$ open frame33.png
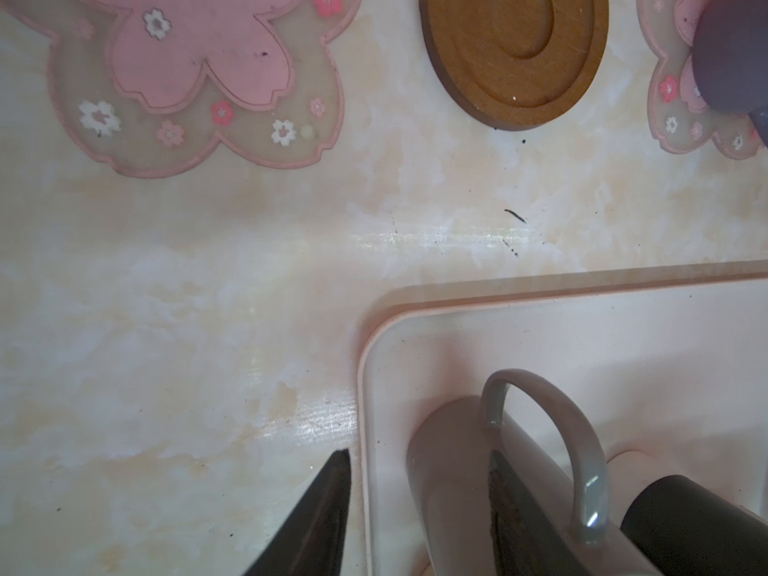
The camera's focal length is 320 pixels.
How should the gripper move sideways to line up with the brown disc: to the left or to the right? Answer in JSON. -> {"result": "right"}
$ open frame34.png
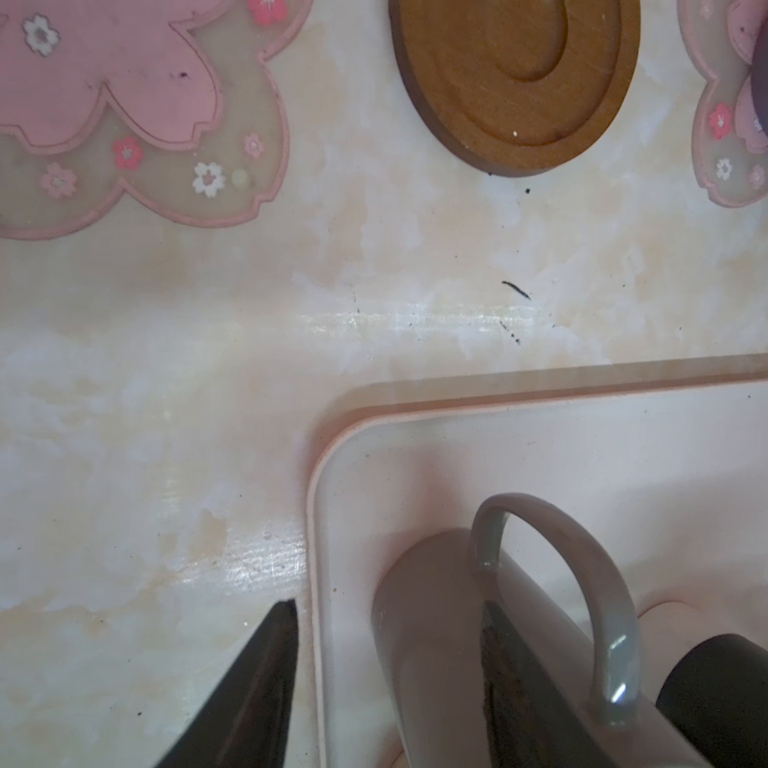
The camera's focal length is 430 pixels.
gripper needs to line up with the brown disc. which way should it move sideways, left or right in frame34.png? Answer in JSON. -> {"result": "right"}
